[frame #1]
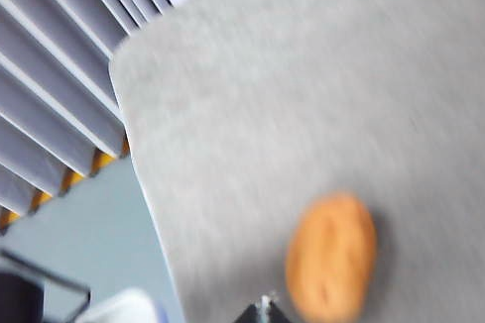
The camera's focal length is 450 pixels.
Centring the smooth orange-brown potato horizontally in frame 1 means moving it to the left.
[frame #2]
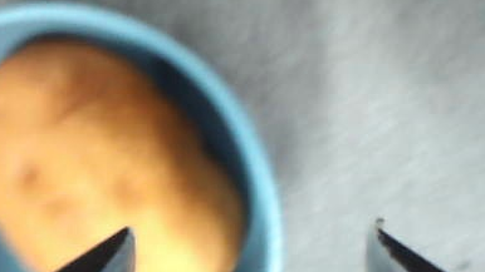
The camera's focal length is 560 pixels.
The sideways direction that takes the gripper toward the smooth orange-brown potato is left.
